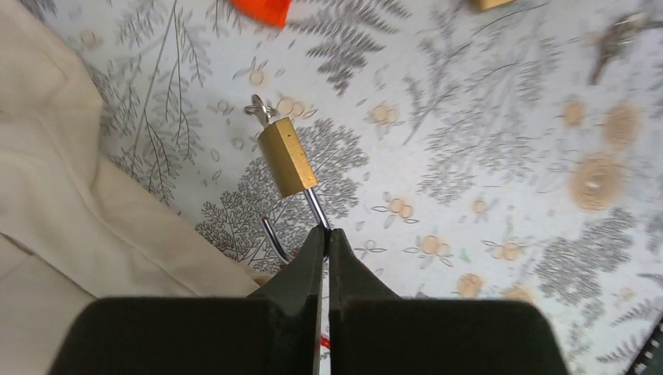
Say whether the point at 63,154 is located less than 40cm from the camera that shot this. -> Yep
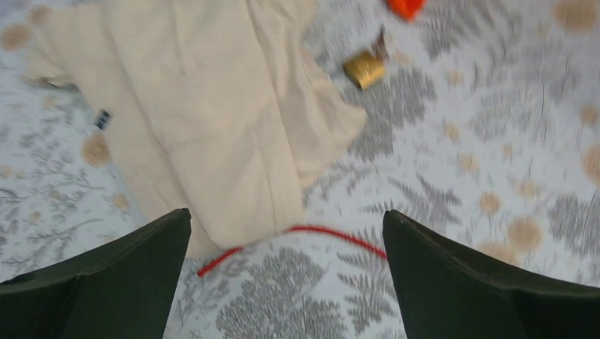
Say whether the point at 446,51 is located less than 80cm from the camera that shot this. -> Yep
